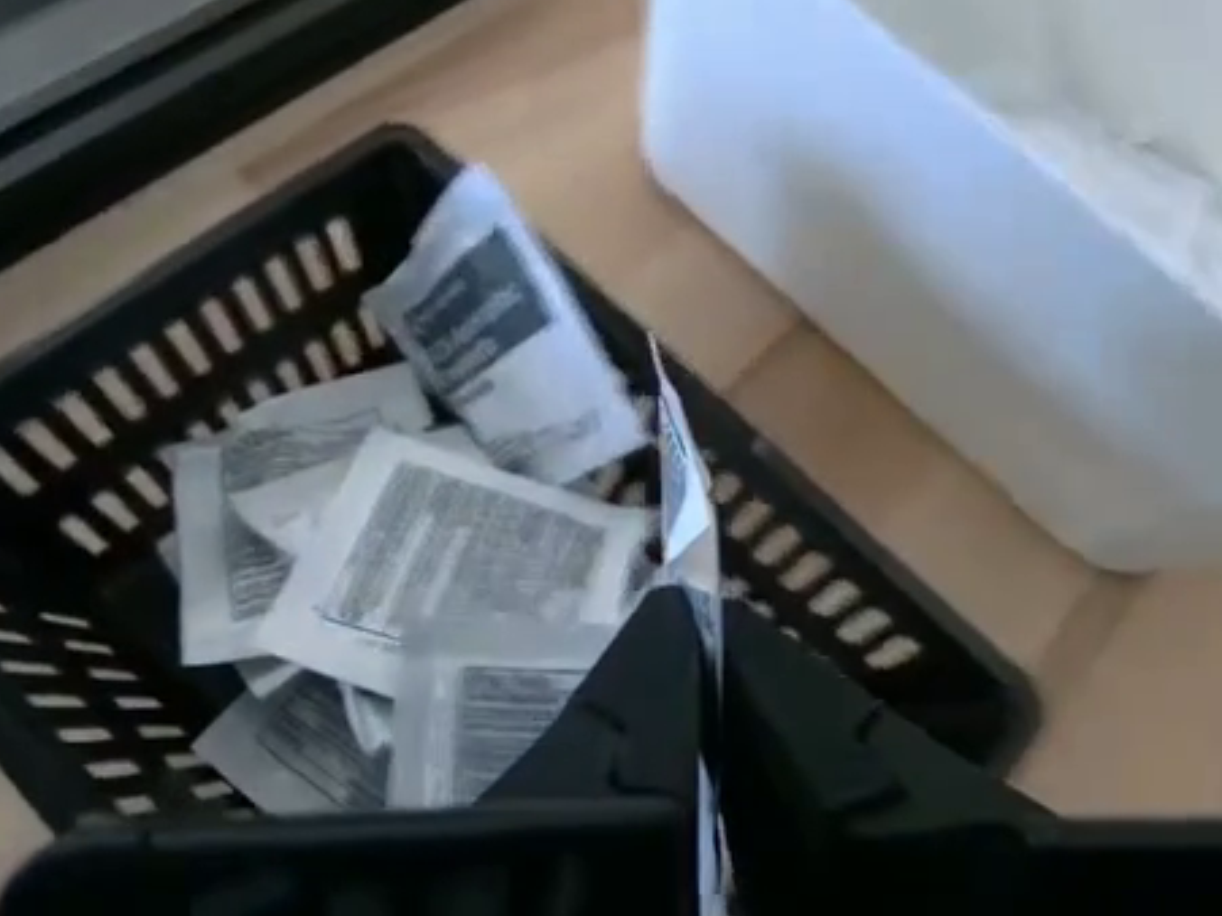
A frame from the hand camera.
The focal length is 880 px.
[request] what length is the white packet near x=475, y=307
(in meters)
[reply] approx. 0.055 m
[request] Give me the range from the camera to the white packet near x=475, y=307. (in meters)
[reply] approx. 0.164 m
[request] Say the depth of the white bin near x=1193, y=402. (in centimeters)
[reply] approx. 15.2 cm
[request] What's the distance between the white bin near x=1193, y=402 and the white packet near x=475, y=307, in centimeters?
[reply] approx. 12.9 cm
